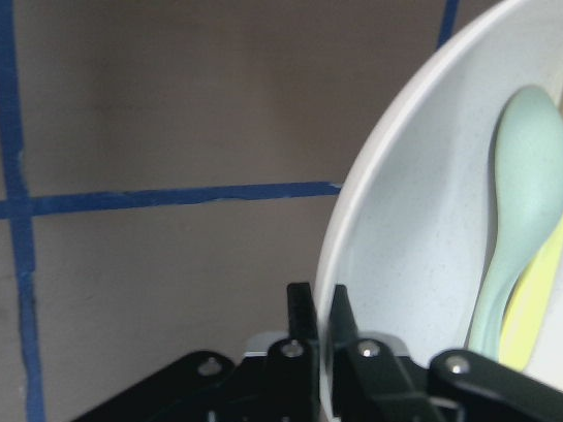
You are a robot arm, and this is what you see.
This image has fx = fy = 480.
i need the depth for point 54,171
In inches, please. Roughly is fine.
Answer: Close to 9 in.
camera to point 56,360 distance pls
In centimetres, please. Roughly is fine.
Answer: The camera is 28 cm from point 56,360.
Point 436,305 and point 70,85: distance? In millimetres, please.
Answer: Around 192 mm, point to point.
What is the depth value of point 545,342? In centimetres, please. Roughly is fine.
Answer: That's 23 cm.
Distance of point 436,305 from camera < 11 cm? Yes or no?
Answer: No.
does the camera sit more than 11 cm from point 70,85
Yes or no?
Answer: Yes.
